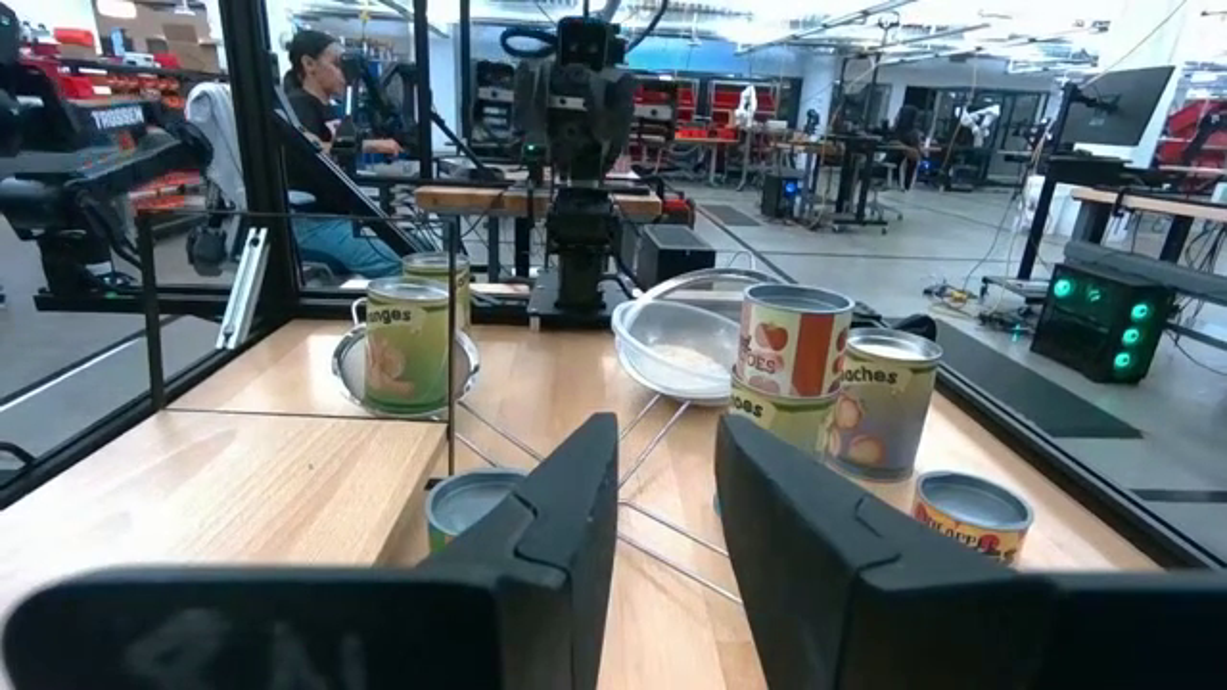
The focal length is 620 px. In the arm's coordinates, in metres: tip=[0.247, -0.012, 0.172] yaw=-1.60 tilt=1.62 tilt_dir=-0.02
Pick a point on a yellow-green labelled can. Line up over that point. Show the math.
Yellow-green labelled can: pixel (407, 303)
Where the gripper would land: below the picture
Error right in the picture ~ -0.160 m
Error up in the picture ~ 0.341 m
Picture right, in the arm's axes = (cos(yaw), sin(yaw)) = (cos(-1.60), sin(-1.60)) = (-0.029, -1.000)
Picture up, in the arm's axes = (-sin(yaw), cos(yaw)) = (1.000, -0.029)
Move = error right * picture right + error up * picture up = -0.160 * (-0.029, -1.000) + 0.341 * (1.000, -0.029) = (0.346, 0.150) m
Target = tip + move = (0.247, -0.012) + (0.346, 0.150) = (0.593, 0.138) m
Distance to move = sqrt(0.346**2 + 0.150**2) = 0.377 m
Lined up already (within 0.02 m)? 0.377 >= 0.02, so no
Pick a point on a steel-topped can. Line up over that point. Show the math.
Steel-topped can: pixel (794, 315)
Where the gripper would land: below the picture
Error right in the picture ~ 0.091 m
Error up in the picture ~ 0.238 m
Picture right, in the arm's axes = (cos(yaw), sin(yaw)) = (cos(-1.60), sin(-1.60)) = (-0.029, -1.000)
Picture up, in the arm's axes = (-sin(yaw), cos(yaw)) = (1.000, -0.029)
Move = error right * picture right + error up * picture up = 0.091 * (-0.029, -1.000) + 0.238 * (1.000, -0.029) = (0.235, -0.098) m
Target = tip + move = (0.247, -0.012) + (0.235, -0.098) = (0.482, -0.110) m
Distance to move = sqrt(0.235**2 + (-0.098)**2) = 0.255 m
Lined up already (within 0.02 m)? 0.255 >= 0.02, so no
